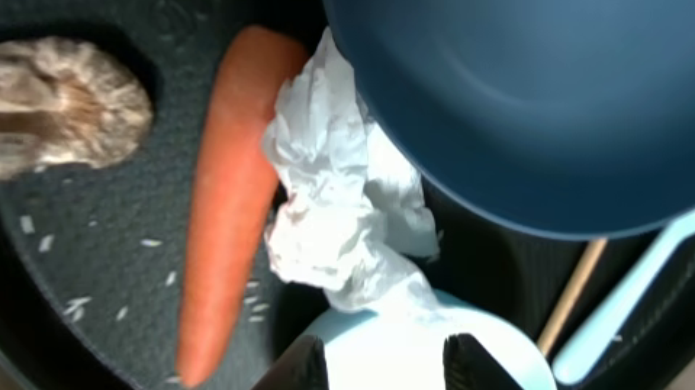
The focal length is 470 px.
[request] How far should I advance the hand so its fingertips are level with the carrot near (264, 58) (cm)?
[reply] about 7.8 cm
[request] distance left right from fingers to the carrot (cm)?
[reply] left: 3.7 cm
